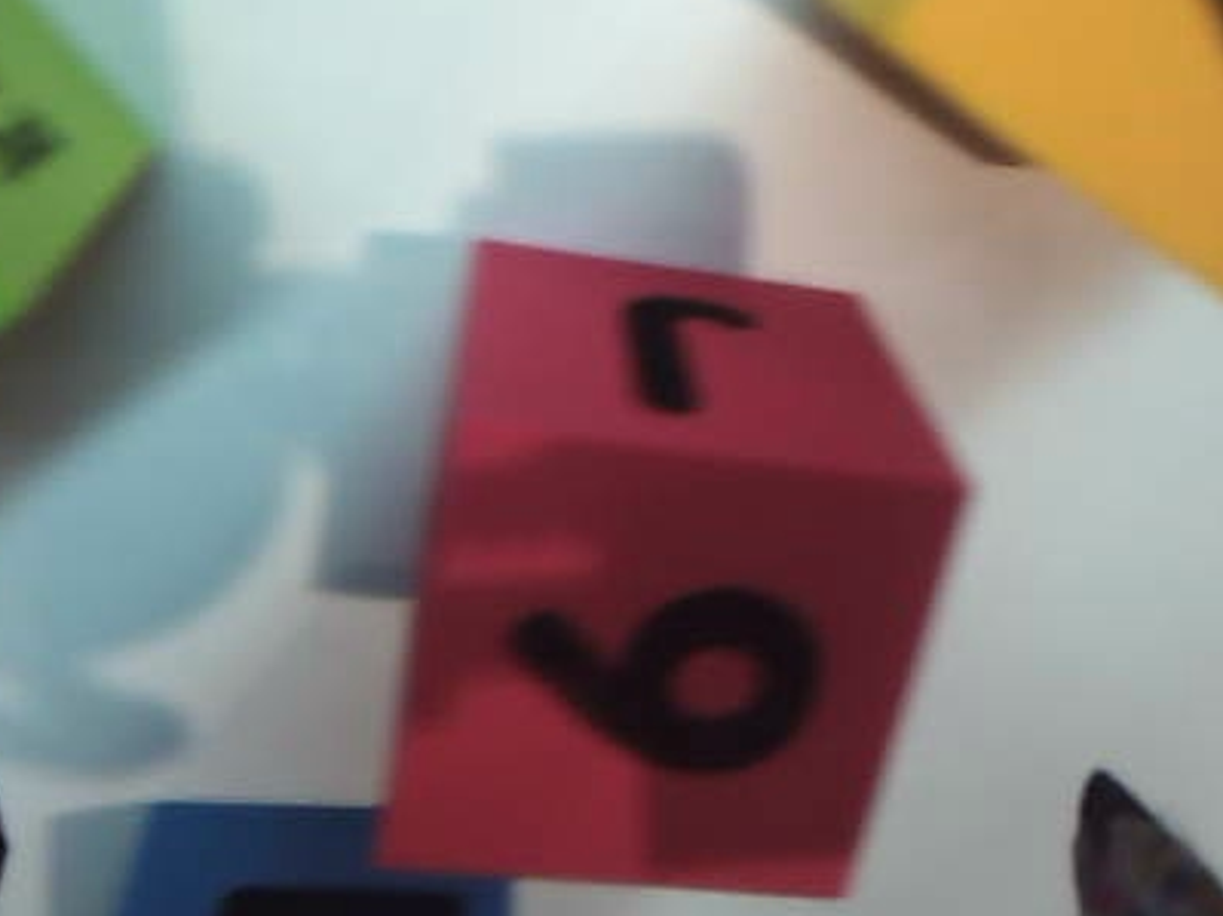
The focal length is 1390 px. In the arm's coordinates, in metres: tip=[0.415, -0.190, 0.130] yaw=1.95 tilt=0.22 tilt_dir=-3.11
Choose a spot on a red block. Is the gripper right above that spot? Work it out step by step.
Red block: pixel (672, 571)
Spot straight below the gripper: (538, 584)
Error right in the picture ≈ 0.012 m
Error up in the picture ≈ 0.001 m
Picture right, in the arm's axes = (cos(yaw), sin(yaw)) = (cos(1.95), sin(1.95)) = (-0.370, 0.929)
Picture up, in the arm's axes = (-sin(yaw), cos(yaw)) = (-0.929, -0.370)
Move = error right × picture right + error up × picture up = 0.012 × (-0.370, 0.929) + 0.001 × (-0.929, -0.370) = (-0.005, 0.011) m
New position = tip + move = (0.415, -0.190) + (-0.005, 0.011) = (0.410, -0.179) m
Length of the move = √((-0.005)² + 0.011²) = 0.012 m
Lined up (within 0.02 m)? 0.012 < 0.02, so yes
